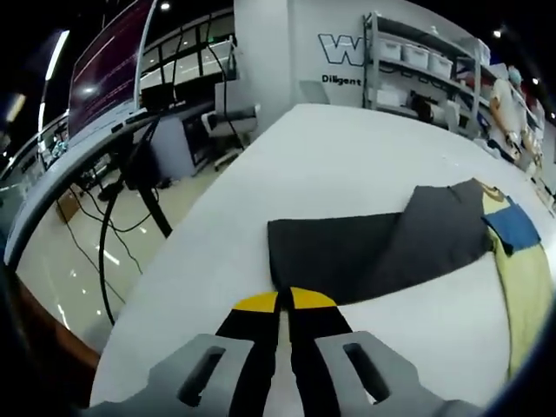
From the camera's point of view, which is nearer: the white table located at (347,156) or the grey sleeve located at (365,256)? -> The grey sleeve.
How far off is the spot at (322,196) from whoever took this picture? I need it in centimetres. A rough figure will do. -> Approx. 22 centimetres.
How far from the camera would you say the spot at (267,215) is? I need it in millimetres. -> Approx. 196 millimetres.
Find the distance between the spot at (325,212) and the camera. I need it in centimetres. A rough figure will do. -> Approx. 20 centimetres.
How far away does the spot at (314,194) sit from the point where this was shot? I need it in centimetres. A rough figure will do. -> Approx. 22 centimetres.
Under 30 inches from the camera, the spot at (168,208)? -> Nope.
